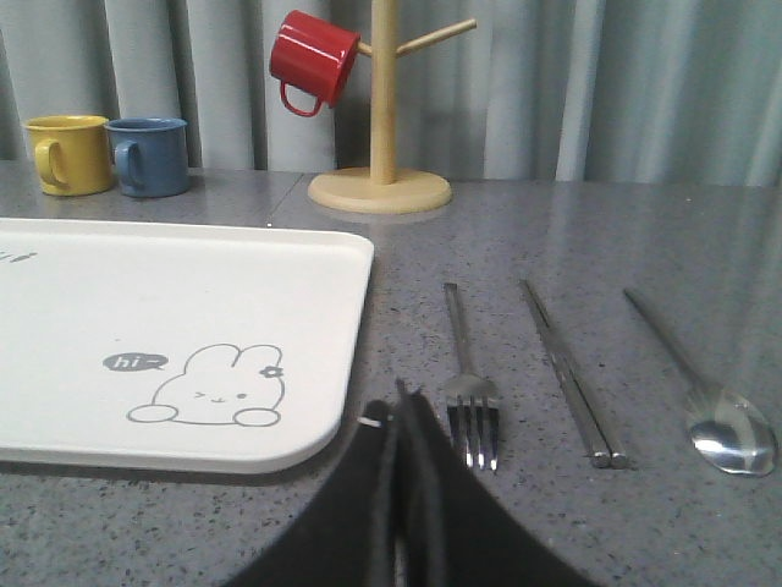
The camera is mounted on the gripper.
The distance separating the straight knife at pixel <572, 373> from the fingertips is 22 cm.
Horizontally, the spoon at pixel <709, 404> is offset from the gripper to the right.
From the lens, the fork at pixel <468, 379> is about 29 cm away.
The forward distance from the fingertips along the gripper's pointing direction to the spoon at pixel <709, 404> is 16 cm.
Centering the tool tip on the fork at pixel <468, 379> calls for a sideways translation of 4 cm to the right.
